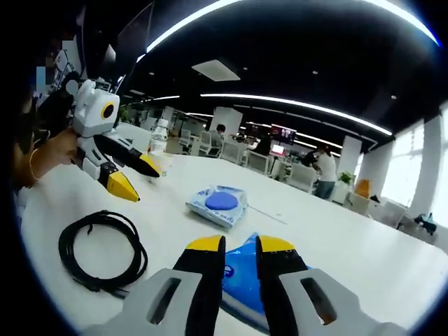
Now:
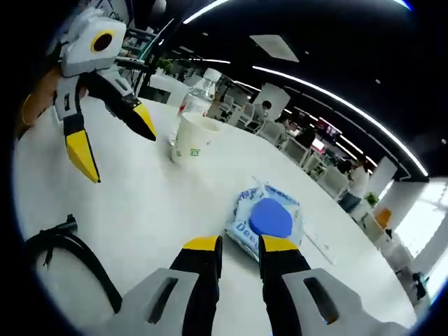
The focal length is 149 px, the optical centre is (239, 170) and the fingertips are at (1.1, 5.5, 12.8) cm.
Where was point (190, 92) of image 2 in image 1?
[151, 138]
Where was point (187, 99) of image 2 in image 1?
[151, 142]
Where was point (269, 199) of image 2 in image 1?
[219, 192]
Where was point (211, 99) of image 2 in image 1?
[165, 138]
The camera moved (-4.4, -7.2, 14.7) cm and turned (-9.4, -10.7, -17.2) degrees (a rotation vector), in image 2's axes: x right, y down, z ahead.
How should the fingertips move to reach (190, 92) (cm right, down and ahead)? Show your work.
In image 1: (151, 138)
Lens distortion: too large to triangulate
Estimated depth ≈ 25.1 cm
Right of the camera ≈ -9.7 cm
Down from the camera ≈ -15.2 cm
Offset = (right, down, depth) − fingertips = (-9.7, -15.2, 25.1) − (1.1, 5.5, 12.8) = (-10.8, -20.7, 12.3) cm
Between the fingers? no
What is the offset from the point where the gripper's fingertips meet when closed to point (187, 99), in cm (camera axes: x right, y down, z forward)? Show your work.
In image 1: (151, 142)
Lens distortion: too large to triangulate
Estimated depth ≈ 25.3 cm
Right of the camera ≈ -10.2 cm
Down from the camera ≈ -13.9 cm
Offset = (right, down, depth) − fingertips = (-10.2, -13.9, 25.3) − (1.1, 5.5, 12.8) = (-11.3, -19.4, 12.5) cm
Between the fingers? no
